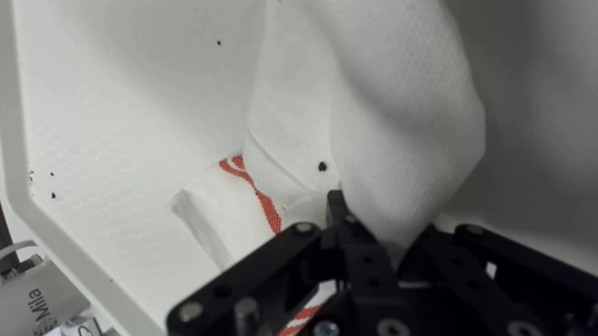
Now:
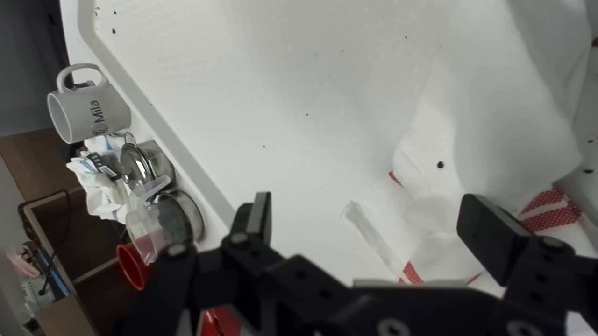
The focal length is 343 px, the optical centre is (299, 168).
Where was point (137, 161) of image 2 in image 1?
out of view
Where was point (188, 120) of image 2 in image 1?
[165, 298]
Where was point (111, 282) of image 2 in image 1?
out of view
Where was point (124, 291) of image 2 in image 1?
out of view
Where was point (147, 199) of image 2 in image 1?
out of view
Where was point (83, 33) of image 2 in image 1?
[17, 204]
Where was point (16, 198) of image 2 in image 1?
out of view
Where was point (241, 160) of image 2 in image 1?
out of view
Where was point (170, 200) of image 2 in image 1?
out of view
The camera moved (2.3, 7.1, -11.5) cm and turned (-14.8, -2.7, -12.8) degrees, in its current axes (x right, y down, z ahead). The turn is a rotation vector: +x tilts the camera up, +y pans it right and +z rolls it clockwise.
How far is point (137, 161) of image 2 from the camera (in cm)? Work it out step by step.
Match in image 1: out of view, so can't triangulate
Depth ≈ 53.0 cm
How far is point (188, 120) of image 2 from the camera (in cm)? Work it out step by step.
Match in image 1: (165, 298)
Lens distortion: small
Corrected for the turn = (165, 298) rotated by (14.8, 2.7, 12.8) degrees = (175, 175)
Parallax in y = 175 - 120 = 55 px
Pixels from centre = 175 - 168 = 7 px
Depth = (focal length · move down - pixels from centre · move ahead) / parallax = (343 · 7.1 - 7 · (-11.5)) / 55 = (2435.3 - (-80.5)) / 55 = 2515.8 / 55 = 45.7 cm
